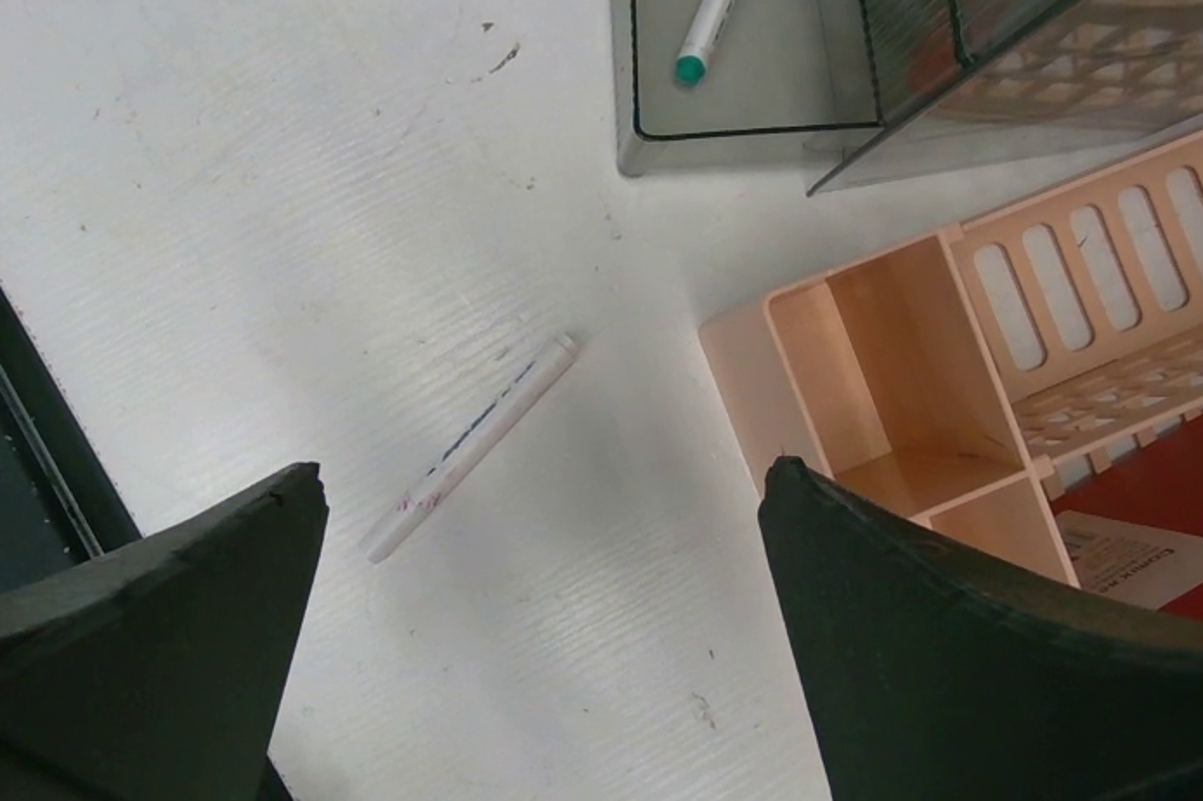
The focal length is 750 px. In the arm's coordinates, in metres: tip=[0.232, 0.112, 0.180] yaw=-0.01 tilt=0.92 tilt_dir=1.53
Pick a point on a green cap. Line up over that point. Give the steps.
Green cap: pixel (687, 65)
Going straight down, the gripper lands at: (531, 450)
Gap right in the picture: about 0.065 m
Gap up in the picture: about 0.160 m
Picture right, in the arm's axes = (cos(yaw), sin(yaw)) = (cos(-0.01), sin(-0.01)) = (1.000, -0.010)
Picture up, in the arm's axes = (-sin(yaw), cos(yaw)) = (0.010, 1.000)
Move = gap right * picture right + gap up * picture up = 0.065 * (1.000, -0.010) + 0.160 * (0.010, 1.000) = (0.067, 0.159) m
Target = tip + move = (0.232, 0.112) + (0.067, 0.159) = (0.299, 0.271) m
Length of the move = sqrt(0.067^2 + 0.159^2) = 0.173 m
Already lined up (within 0.02 m)? 0.173 >= 0.02, so no
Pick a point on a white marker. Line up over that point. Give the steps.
White marker: pixel (545, 368)
Going straight down, the gripper lands at: (531, 450)
Gap right in the picture: about 0.006 m
Gap up in the picture: about 0.035 m
Picture right, in the arm's axes = (cos(yaw), sin(yaw)) = (cos(-0.01), sin(-0.01)) = (1.000, -0.010)
Picture up, in the arm's axes = (-sin(yaw), cos(yaw)) = (0.010, 1.000)
Move = gap right * picture right + gap up * picture up = 0.006 * (1.000, -0.010) + 0.035 * (0.010, 1.000) = (0.006, 0.035) m
Target = tip + move = (0.232, 0.112) + (0.006, 0.035) = (0.238, 0.147) m
Length of the move = sqrt(0.006^2 + 0.035^2) = 0.036 m
Already lined up (within 0.02 m)? 0.036 >= 0.02, so no
